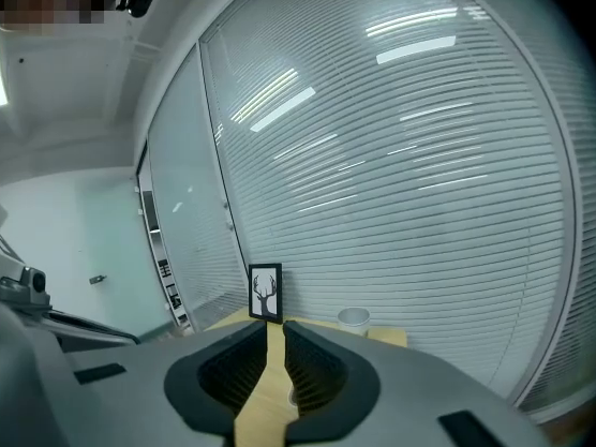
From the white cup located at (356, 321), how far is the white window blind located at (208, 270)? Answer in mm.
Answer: 803 millimetres.
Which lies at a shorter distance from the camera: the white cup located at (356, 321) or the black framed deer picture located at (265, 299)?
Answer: The white cup.
